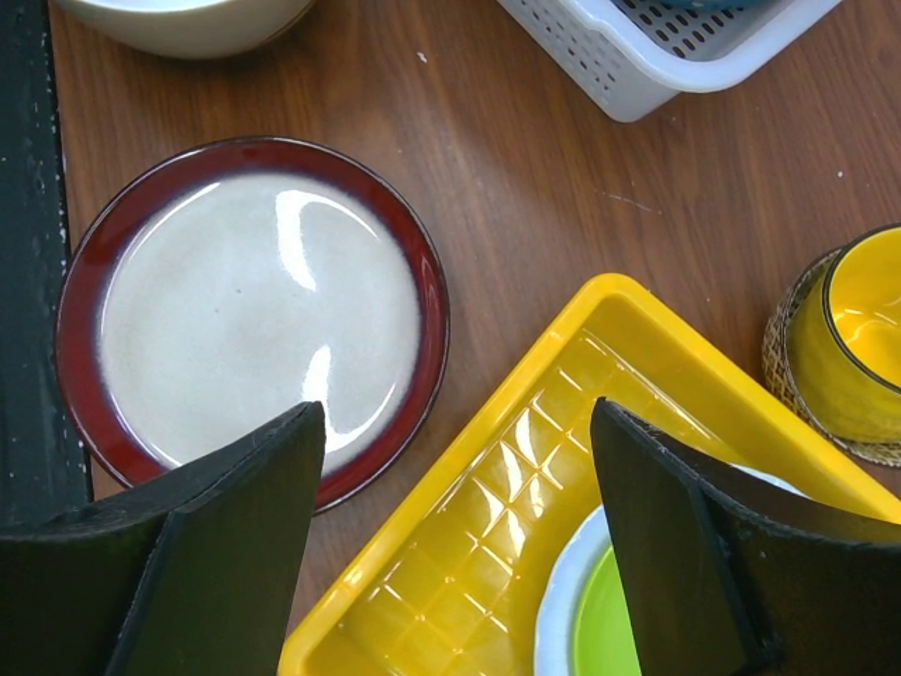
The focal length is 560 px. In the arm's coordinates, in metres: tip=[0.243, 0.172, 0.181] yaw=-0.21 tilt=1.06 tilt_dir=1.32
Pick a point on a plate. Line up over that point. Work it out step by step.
Plate: at (258, 278)
Spot straight below the gripper: (439, 432)
Gap right in the image ≈ -0.099 m
Gap up in the image ≈ 0.082 m
Image right, in the arm's axes = (cos(yaw), sin(yaw)) = (cos(-0.21), sin(-0.21)) = (0.978, -0.208)
Image up, in the arm's axes = (-sin(yaw), cos(yaw)) = (0.208, 0.978)
Move = gap right × image right + gap up × image up = -0.099 × (0.978, -0.208) + 0.082 × (0.208, 0.978) = (-0.080, 0.101) m
Target = tip + move = (0.243, 0.172) + (-0.080, 0.101) = (0.163, 0.273) m
Length of the move = √((-0.080)² + 0.101²) = 0.129 m
Lined up before the move (within 0.02 m)? 0.129 ≥ 0.02, so no
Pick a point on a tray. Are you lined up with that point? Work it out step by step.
Tray: at (439, 597)
Spot straight below the gripper: (439, 432)
Gap right in the image ≈ 0.002 m
Gap up in the image ≈ -0.089 m
Image right, in the arm's axes = (cos(yaw), sin(yaw)) = (cos(-0.21), sin(-0.21)) = (0.978, -0.208)
Image up, in the arm's axes = (-sin(yaw), cos(yaw)) = (0.208, 0.978)
Move = gap right × image right + gap up × image up = 0.002 × (0.978, -0.208) + (-0.089) × (0.208, 0.978) = (-0.017, -0.087) m
Target = tip + move = (0.243, 0.172) + (-0.017, -0.087) = (0.226, 0.085) m
Length of the move = √((-0.017)² + (-0.087)²) = 0.089 m
Lined up (within 0.02 m)? 0.089 ≥ 0.02, so no
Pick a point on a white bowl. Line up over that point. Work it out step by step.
White bowl: at (183, 28)
Spot straight below the gripper: (439, 432)
Gap right in the image ≈ -0.128 m
Gap up in the image ≈ 0.192 m
Image right, in the arm's axes = (cos(yaw), sin(yaw)) = (cos(-0.21), sin(-0.21)) = (0.978, -0.208)
Image up, in the arm's axes = (-sin(yaw), cos(yaw)) = (0.208, 0.978)
Move = gap right × image right + gap up × image up = -0.128 × (0.978, -0.208) + 0.192 × (0.208, 0.978) = (-0.085, 0.214) m
Target = tip + move = (0.243, 0.172) + (-0.085, 0.214) = (0.158, 0.386) m
Length of the move = √((-0.085)² + 0.214²) = 0.230 m
Lined up before the move (within 0.02 m)? 0.230 ≥ 0.02, so no
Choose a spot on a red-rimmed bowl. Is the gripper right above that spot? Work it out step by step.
Red-rimmed bowl: at (123, 228)
Spot straight below the gripper: (439, 432)
Gap right in the image ≈ -0.168 m
Gap up in the image ≈ 0.104 m
Image right, in the arm's axes = (cos(yaw), sin(yaw)) = (cos(-0.21), sin(-0.21)) = (0.978, -0.208)
Image up, in the arm's axes = (-sin(yaw), cos(yaw)) = (0.208, 0.978)
Move = gap right × image right + gap up × image up = -0.168 × (0.978, -0.208) + 0.104 × (0.208, 0.978) = (-0.143, 0.137) m
Target = tip + move = (0.243, 0.172) + (-0.143, 0.137) = (0.100, 0.309) m
Length of the move = √((-0.143)² + 0.137²) = 0.198 m
Lined up (within 0.02 m)? 0.198 ≥ 0.02, so no
